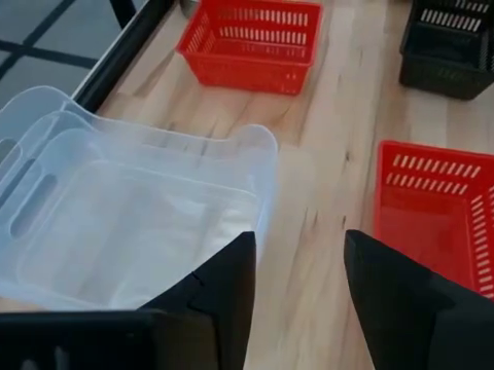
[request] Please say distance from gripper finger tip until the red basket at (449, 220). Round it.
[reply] 27 centimetres.
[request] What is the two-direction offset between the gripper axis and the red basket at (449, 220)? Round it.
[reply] Right: 16 centimetres; down: 8 centimetres.
